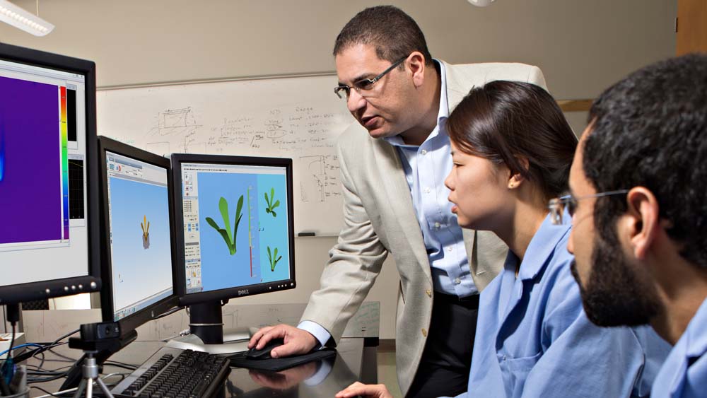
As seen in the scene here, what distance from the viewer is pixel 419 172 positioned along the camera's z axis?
4.96 feet

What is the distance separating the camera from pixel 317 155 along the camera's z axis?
3904 mm

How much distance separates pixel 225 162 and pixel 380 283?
255 cm

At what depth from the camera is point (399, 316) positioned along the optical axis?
1576mm

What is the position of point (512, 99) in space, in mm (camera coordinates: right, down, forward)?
(313, -195, 1108)

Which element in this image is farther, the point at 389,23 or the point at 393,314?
the point at 393,314

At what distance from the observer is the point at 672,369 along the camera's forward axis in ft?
1.92

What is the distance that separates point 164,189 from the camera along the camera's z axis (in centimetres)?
130

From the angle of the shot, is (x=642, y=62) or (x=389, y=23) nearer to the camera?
(x=389, y=23)

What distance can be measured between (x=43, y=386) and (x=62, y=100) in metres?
0.53

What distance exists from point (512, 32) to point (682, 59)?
3.36m

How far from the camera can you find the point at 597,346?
32.3 inches

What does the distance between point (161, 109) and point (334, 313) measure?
3124mm

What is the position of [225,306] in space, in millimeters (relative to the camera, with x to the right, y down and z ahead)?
(-458, 383, 2016)

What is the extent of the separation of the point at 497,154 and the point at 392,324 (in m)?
2.94

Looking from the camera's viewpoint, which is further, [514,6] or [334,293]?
[514,6]

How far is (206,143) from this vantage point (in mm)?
4012

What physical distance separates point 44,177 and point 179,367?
1.45 feet

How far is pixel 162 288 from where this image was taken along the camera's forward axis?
1.25 metres

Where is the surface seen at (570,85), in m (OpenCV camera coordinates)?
(1.41, -0.73, 3.67)

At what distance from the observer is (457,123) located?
1.17 m
